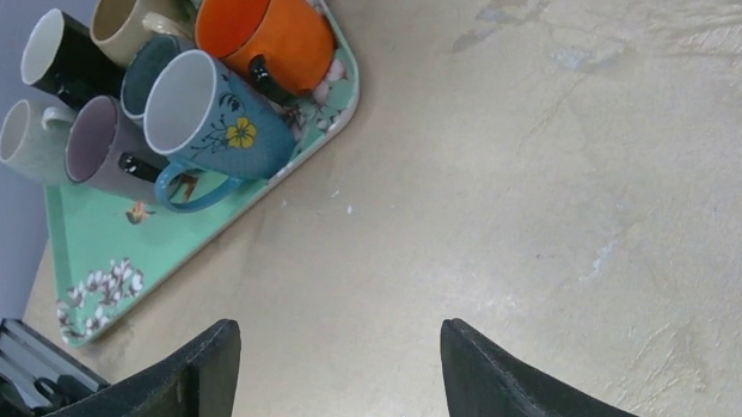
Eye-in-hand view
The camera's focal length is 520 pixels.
In the camera view, which side of the yellow flower at (239, 133), right or left, faces toward the gripper?
=> right
Cropping in from just one edge, from which edge, top or bottom, would the yellow flower at (239, 133) survive longer than the orange mug at (263, 31)?
=> top
With the picture turned half a revolution, where would the yellow flower at (239, 133) lie relative to the gripper, right or left?
=> right
